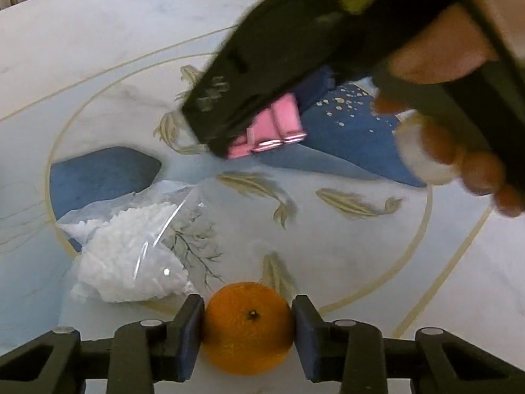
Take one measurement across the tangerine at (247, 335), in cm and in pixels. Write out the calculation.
Real size ≈ 3.5 cm
Opposite edges: (244, 375), (253, 281)
Size in the image = √((253 - 244)² + (375 - 281)²) = 94 px
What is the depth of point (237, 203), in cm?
21.8
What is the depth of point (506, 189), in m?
0.120
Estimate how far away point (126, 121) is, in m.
0.263
